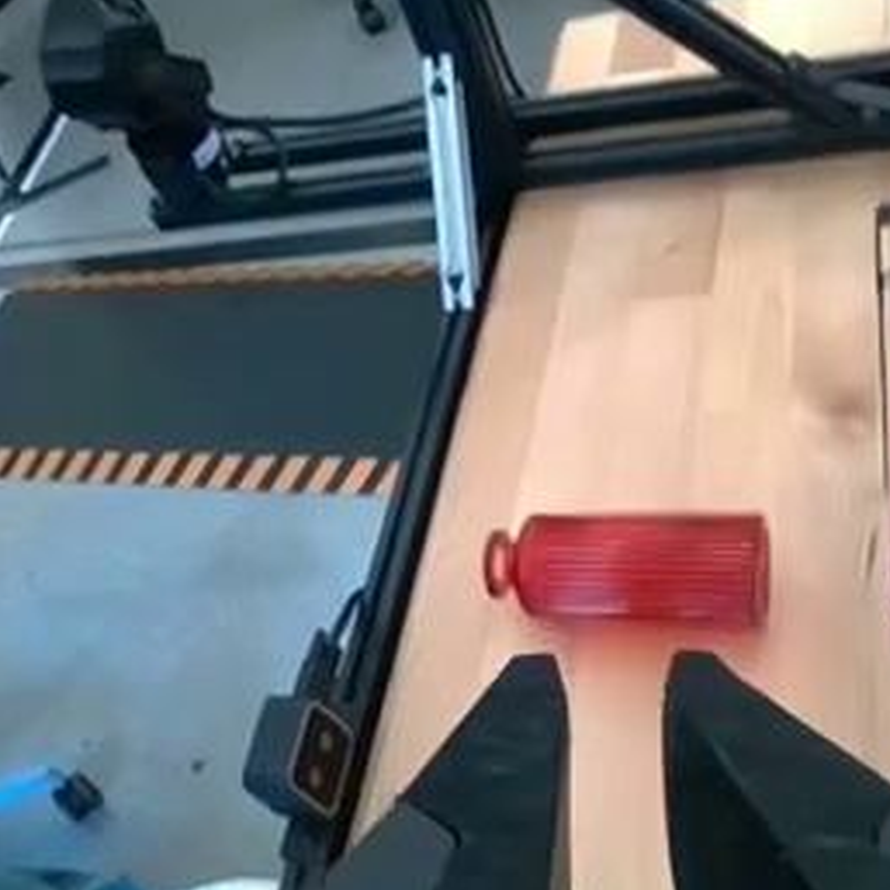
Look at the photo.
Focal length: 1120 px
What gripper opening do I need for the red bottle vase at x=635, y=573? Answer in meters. 0.049
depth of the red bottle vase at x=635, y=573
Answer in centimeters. 50.5
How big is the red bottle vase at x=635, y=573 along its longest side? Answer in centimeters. 14.0
